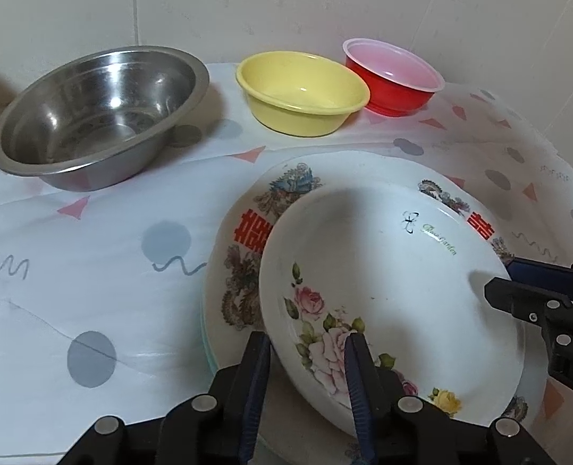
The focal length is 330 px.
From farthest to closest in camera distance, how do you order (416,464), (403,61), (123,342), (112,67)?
(403,61), (112,67), (123,342), (416,464)

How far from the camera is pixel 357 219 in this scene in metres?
0.182

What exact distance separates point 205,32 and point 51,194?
9.50 inches

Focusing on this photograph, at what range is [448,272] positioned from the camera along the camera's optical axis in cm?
17.5

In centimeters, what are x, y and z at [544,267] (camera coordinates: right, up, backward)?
(14.8, -1.8, -14.3)

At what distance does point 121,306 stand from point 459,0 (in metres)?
0.552

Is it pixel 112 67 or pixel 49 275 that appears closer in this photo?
pixel 49 275

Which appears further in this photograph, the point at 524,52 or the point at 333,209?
the point at 524,52

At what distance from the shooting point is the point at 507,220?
25.0 cm

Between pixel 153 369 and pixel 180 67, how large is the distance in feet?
0.728

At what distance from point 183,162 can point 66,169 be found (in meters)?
0.093

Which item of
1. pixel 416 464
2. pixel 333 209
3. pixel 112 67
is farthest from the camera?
pixel 112 67

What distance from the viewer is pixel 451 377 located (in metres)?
0.143

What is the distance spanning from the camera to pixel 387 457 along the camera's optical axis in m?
0.058

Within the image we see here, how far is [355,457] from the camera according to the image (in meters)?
0.102

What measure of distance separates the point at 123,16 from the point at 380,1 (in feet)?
1.011

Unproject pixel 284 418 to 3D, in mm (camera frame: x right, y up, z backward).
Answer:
(-2, -69, -108)

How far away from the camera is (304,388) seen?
0.109m

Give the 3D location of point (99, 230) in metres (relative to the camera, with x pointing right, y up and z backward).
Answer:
(-0.118, 0.003, -0.181)

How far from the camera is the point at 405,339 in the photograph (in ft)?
0.530

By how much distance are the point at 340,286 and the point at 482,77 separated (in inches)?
22.82

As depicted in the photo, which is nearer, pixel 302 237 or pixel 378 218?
pixel 302 237

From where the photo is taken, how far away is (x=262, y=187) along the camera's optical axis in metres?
0.173
